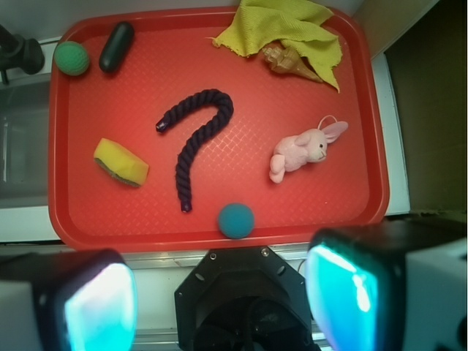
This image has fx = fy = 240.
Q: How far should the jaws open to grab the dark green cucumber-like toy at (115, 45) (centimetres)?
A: Around 2.8 centimetres, I'd say.
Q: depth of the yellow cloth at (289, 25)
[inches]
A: Somewhere near 11.4 inches.
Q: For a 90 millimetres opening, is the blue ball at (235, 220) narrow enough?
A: yes
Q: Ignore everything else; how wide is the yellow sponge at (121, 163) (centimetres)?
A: Just about 3.4 centimetres.
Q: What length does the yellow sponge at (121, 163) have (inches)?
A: About 2.6 inches, I think.
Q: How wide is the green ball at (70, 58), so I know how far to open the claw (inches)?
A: 1.6 inches
